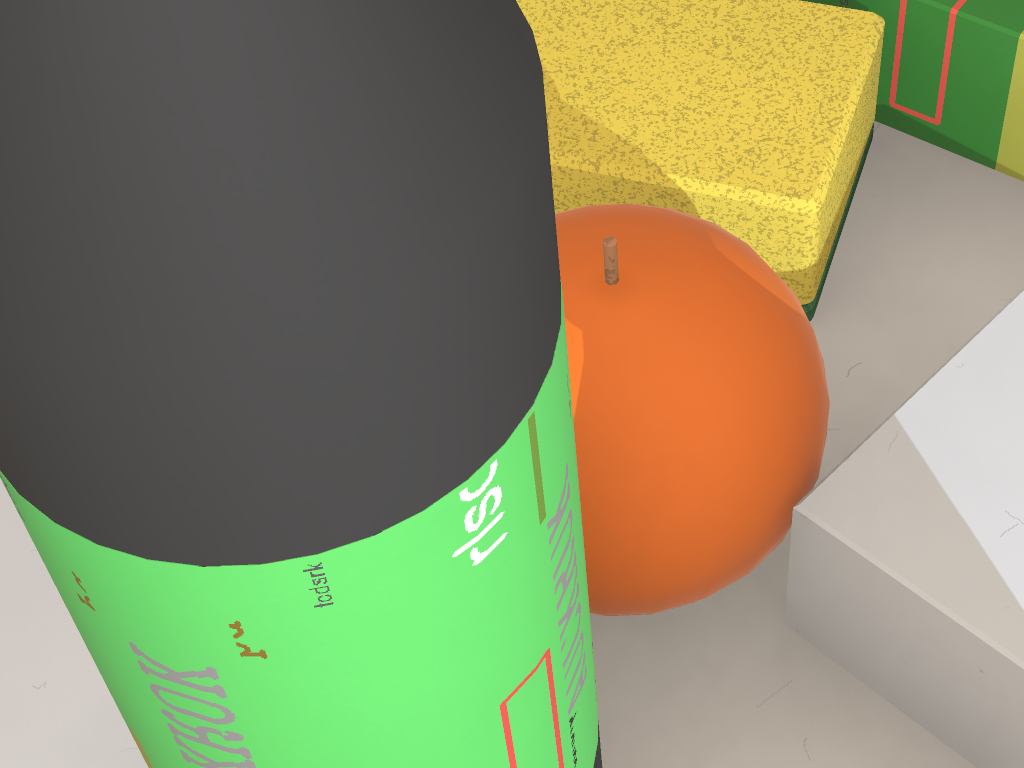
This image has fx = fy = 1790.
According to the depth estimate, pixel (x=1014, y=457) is 33.6 centimeters from the camera.
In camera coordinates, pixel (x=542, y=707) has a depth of 26.3 centimeters.
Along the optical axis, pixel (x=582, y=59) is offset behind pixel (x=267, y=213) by 24.9 centimeters.
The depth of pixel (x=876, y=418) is 39.8 centimeters.
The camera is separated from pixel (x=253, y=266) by 17.3 centimeters.
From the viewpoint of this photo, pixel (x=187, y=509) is 19.6 centimeters away.
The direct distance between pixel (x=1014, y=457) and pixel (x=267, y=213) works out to 20.4 centimeters.
